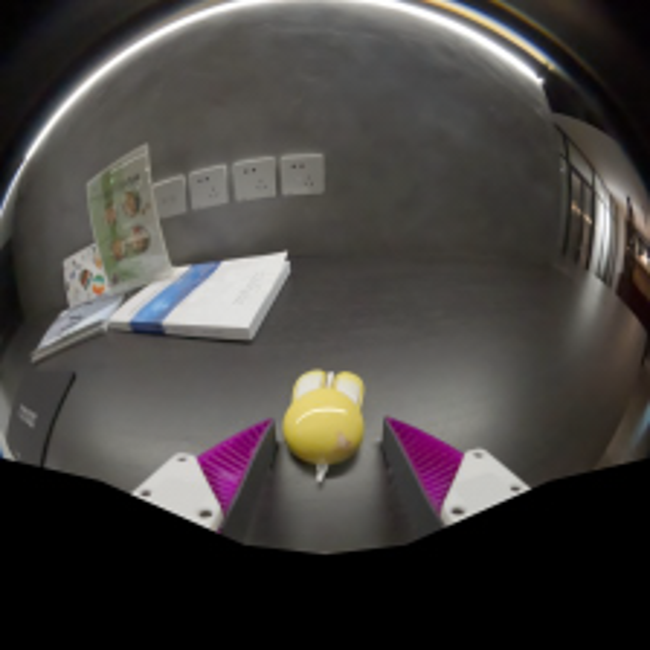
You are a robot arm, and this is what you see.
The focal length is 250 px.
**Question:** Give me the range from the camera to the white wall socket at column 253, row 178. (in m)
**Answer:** 0.451

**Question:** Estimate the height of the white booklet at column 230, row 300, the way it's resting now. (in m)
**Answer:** 0.033

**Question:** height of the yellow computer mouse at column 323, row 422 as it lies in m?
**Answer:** 0.041

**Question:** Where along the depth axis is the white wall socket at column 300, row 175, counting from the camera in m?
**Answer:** 0.462

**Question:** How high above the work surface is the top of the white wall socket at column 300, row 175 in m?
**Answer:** 0.225

